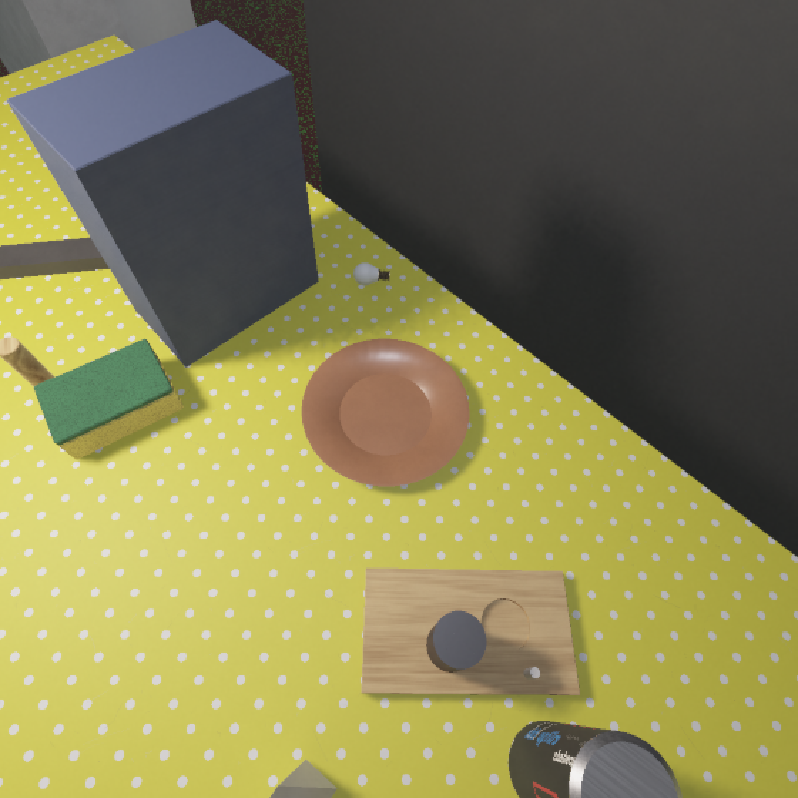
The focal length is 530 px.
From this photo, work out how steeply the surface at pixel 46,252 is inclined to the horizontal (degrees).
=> approximately 0°
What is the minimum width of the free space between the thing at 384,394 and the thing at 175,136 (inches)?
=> approximately 3.5 in
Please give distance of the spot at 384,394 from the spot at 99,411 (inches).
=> approximately 9.4 in
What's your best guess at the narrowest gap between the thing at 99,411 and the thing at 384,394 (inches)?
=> approximately 4.2 in
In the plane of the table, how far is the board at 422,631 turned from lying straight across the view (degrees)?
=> approximately 0°
